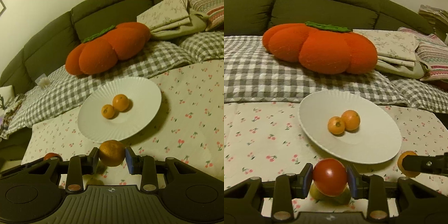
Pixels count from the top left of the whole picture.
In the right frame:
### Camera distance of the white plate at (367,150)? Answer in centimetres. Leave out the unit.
29.2

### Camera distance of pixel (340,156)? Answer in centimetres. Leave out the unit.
22.9

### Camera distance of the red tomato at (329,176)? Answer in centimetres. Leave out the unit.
13.0

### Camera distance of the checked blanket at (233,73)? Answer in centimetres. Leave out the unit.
33.2

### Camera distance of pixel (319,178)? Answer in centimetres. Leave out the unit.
13.1

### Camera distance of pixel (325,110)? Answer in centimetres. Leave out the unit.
34.8

